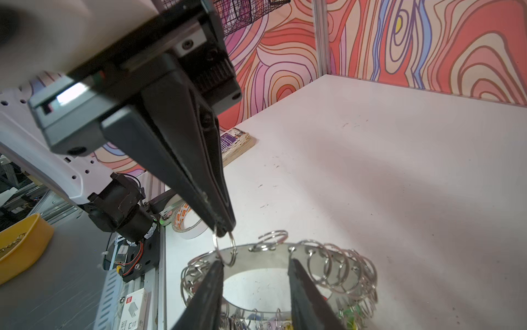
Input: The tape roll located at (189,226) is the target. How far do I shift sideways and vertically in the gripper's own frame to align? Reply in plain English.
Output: Aligning the claw with the tape roll located at (189,226) in the tool frame takes 143 mm left and 201 mm down.
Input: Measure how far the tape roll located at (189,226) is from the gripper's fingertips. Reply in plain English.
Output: The straight-line distance between the gripper tips and the tape roll located at (189,226) is 342 mm.
